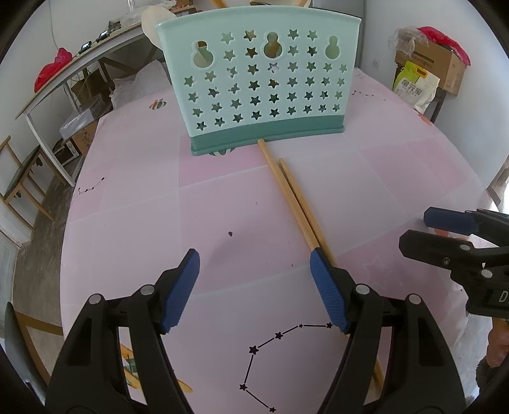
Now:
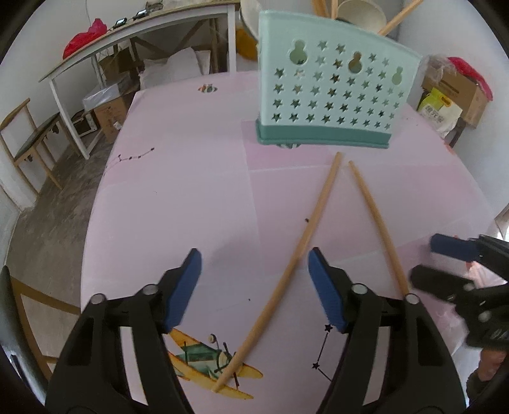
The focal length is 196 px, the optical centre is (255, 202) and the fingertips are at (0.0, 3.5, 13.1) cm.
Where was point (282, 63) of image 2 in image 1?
[188, 70]
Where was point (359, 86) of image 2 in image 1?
[285, 70]
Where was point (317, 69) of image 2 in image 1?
[228, 65]
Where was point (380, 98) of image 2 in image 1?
[317, 77]
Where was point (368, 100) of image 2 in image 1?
[302, 83]
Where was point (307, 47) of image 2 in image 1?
[210, 46]
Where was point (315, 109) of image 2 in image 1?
[240, 107]
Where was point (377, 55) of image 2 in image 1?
[298, 30]
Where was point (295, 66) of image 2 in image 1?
[202, 69]
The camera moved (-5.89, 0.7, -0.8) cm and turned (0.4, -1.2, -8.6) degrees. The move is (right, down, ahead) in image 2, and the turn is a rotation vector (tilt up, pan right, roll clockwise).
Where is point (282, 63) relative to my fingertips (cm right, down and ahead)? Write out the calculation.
In image 1: (188, 70)
Lens distortion: too large to triangulate
Estimated depth: about 13.8 cm
Right of the camera: about 2.3 cm
Down from the camera: about -12.2 cm
From the fingertips = (right, down, depth) - fingertips = (2.3, -12.2, 13.8) - (0.0, 3.5, 13.1) = (2.3, -15.7, 0.7) cm
Would the fingertips close on that exact spot? no
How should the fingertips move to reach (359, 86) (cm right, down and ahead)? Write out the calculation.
In image 1: (285, 70)
Lens distortion: too large to triangulate
Estimated depth: about 15.3 cm
Right of the camera: about 10.6 cm
Down from the camera: about -11.9 cm
From the fingertips = (right, down, depth) - fingertips = (10.6, -11.9, 15.3) - (0.0, 3.5, 13.1) = (10.6, -15.4, 2.2) cm
Would the fingertips close on that exact spot? no
